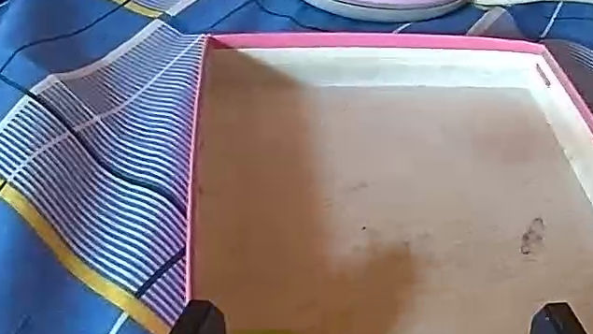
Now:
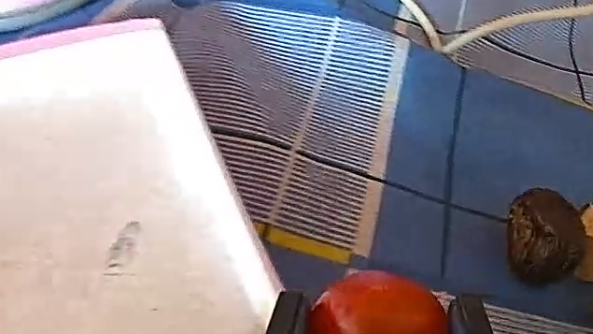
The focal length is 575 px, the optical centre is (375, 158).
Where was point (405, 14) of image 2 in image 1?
out of view
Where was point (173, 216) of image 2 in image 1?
[569, 220]
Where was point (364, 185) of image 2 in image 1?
out of view
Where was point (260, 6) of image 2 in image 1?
out of view
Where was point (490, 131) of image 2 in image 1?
out of view
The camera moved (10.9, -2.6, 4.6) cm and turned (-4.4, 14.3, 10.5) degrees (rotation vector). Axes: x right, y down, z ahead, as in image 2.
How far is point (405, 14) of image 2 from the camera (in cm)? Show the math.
Same point in image 1: out of view, so can't triangulate
Estimated depth ≈ 37.6 cm
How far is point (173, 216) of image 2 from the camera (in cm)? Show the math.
Same point in image 1: (569, 220)
Lens distortion: too large to triangulate
Estimated depth ≈ 22.4 cm
